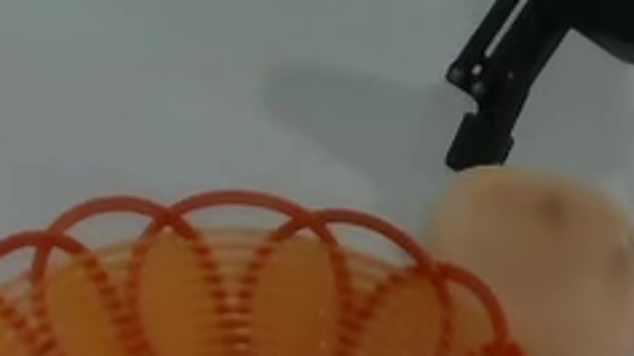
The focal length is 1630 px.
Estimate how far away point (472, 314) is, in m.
0.403
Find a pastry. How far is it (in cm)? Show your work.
Position in the image: (541, 282)
Edge pixels: (475, 169), (632, 355)
Size in the image = √((632 - 475)² + (355 - 169)²) = 243 px
Real size ≈ 6.8 cm
Depth = focal length × real size / size in the image = 1630 × 6.8 / 243 = 45.6 cm
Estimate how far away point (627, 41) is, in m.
0.455
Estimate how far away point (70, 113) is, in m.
0.560
